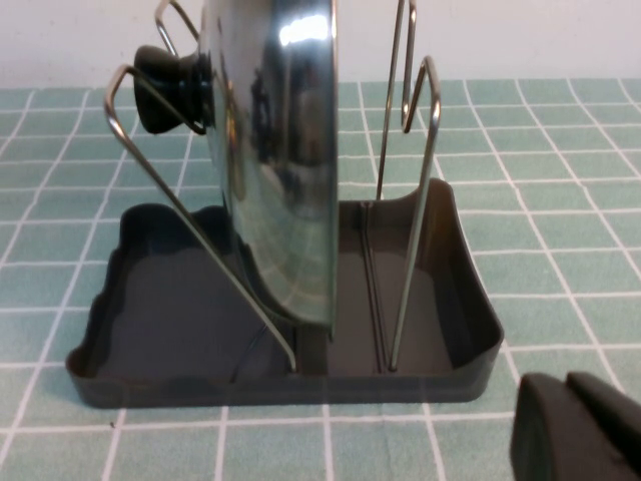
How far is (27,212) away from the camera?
41.2 cm

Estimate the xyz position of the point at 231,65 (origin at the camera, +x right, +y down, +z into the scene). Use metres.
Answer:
(-0.028, -0.061, 0.198)

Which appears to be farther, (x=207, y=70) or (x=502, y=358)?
(x=502, y=358)

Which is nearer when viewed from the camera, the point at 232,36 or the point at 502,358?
the point at 232,36

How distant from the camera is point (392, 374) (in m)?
0.320

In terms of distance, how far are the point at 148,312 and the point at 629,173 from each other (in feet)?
1.225

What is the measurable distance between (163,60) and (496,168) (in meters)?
0.293

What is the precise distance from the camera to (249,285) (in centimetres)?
25.3

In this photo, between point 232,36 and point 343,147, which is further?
point 343,147

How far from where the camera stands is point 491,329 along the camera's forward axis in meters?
0.322

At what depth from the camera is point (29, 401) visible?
0.985ft

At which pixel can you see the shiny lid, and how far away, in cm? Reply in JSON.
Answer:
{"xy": [281, 161], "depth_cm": 19.9}

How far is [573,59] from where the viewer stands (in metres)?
0.587

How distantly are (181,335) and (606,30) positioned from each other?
487 mm

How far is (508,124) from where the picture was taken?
52.6 centimetres

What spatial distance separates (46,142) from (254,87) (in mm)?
349

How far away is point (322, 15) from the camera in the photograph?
0.177 metres

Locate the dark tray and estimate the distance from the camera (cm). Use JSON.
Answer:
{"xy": [181, 321], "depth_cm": 34.2}

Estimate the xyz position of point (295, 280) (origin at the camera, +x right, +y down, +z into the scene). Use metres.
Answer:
(-0.008, 0.010, 0.230)
